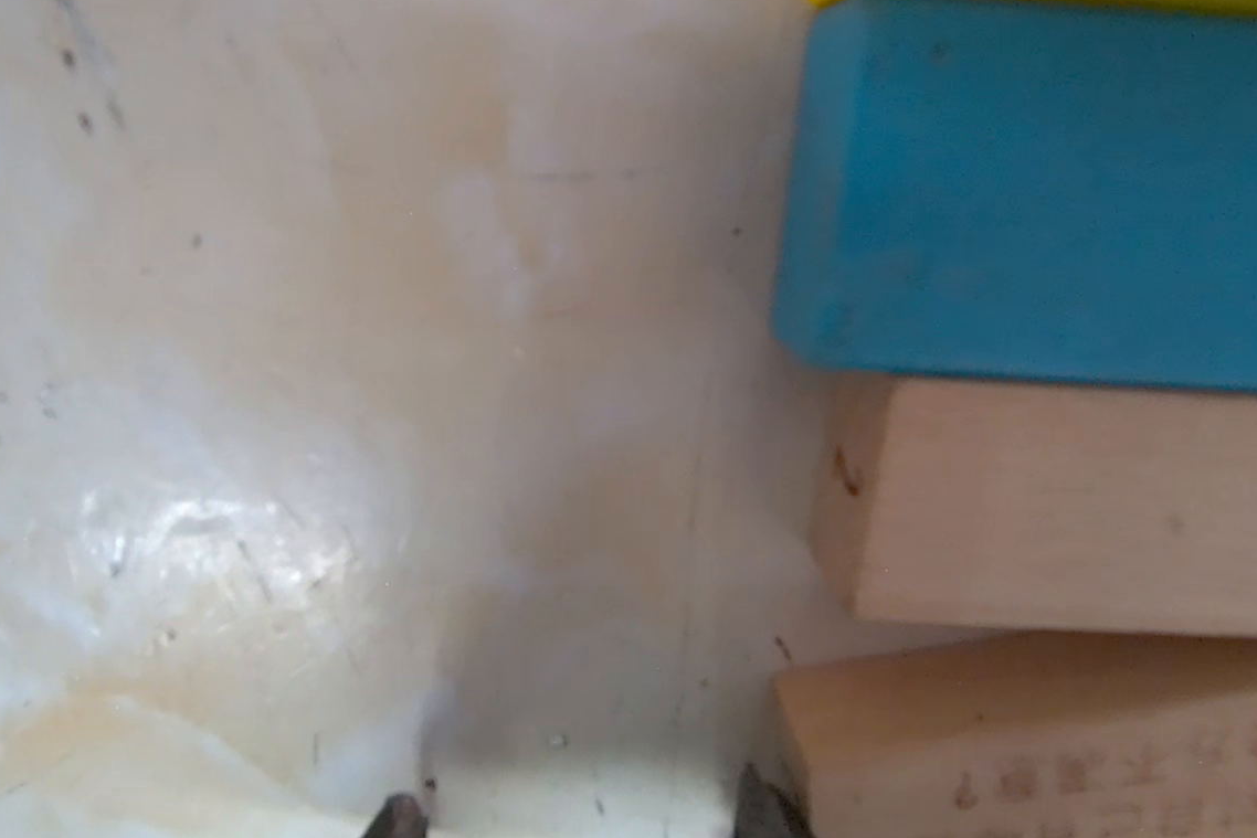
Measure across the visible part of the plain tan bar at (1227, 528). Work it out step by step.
Physical span ≈ 2.5 cm
Opposite edges: (1222, 635), (1235, 394)
Apparent span = √((1235 − 1222)² + (635 − 394)²) = 241 px
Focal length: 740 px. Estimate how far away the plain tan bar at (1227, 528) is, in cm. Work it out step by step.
Depth = focal length × physical span ÷ apparent span = 740 × 2.5 ÷ 241 = 7.7 cm
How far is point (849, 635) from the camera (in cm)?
9.4
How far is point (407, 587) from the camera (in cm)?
9.0
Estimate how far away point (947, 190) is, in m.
0.063
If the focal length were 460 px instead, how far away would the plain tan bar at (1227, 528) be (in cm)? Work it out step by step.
Depth = focal length × physical span ÷ apparent span = 460 × 2.5 ÷ 241 = 4.8 cm
